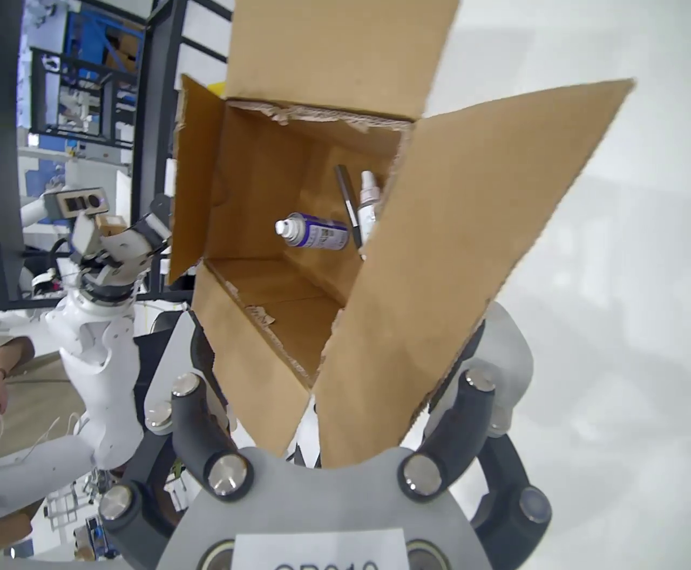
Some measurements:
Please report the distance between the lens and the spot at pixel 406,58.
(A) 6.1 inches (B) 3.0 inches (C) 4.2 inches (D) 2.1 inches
(A) 6.1 inches
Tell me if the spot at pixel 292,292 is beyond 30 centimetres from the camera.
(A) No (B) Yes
(B) Yes
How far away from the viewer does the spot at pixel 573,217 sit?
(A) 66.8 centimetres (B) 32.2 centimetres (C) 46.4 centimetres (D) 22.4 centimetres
(D) 22.4 centimetres
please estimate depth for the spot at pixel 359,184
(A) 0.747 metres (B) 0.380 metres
(B) 0.380 metres
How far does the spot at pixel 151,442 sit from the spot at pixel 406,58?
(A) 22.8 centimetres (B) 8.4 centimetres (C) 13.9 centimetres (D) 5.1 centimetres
(A) 22.8 centimetres
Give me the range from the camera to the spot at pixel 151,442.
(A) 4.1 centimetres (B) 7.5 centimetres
(B) 7.5 centimetres
